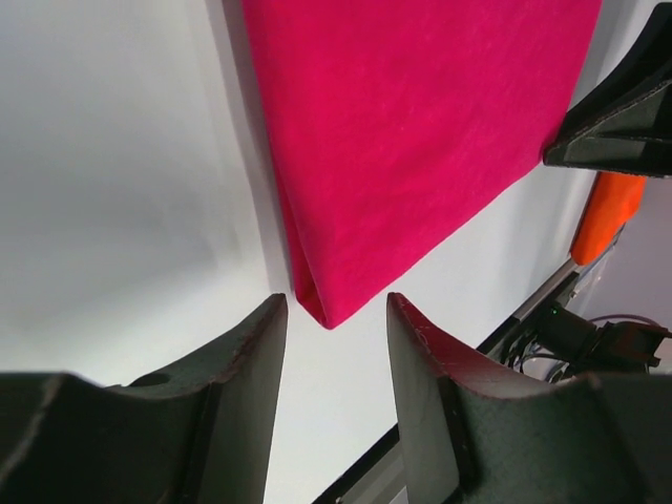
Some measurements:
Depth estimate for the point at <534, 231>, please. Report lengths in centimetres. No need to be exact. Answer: around 41 cm
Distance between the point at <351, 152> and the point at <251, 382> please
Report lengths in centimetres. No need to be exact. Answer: around 10 cm
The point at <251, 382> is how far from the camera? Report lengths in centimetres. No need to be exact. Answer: around 9 cm
